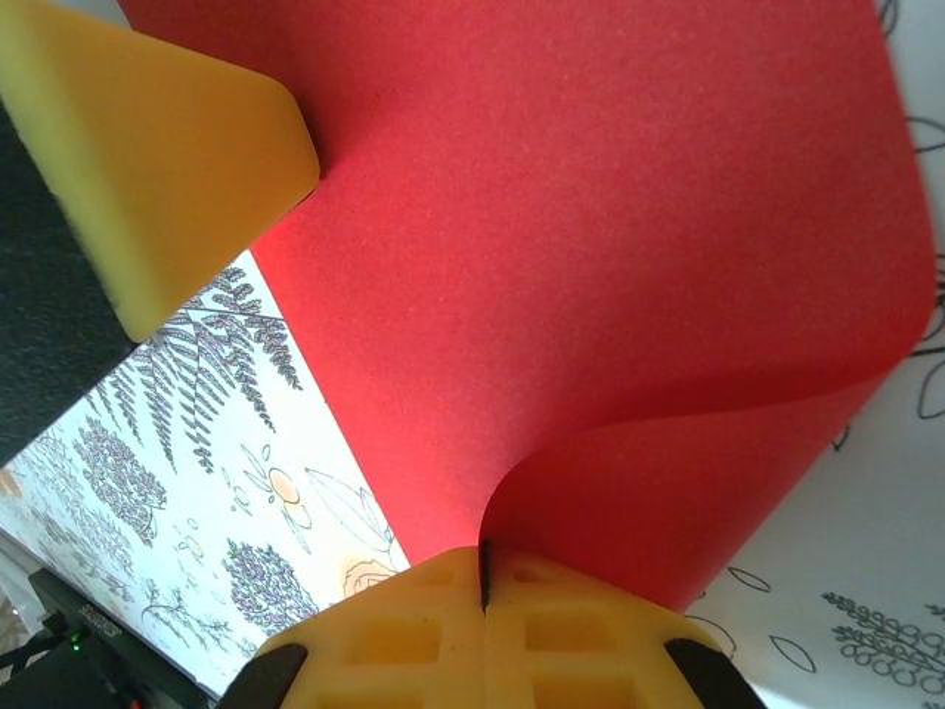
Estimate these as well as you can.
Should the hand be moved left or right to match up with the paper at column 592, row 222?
right
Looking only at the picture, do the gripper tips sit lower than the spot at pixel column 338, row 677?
no
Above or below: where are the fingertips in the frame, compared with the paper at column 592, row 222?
below
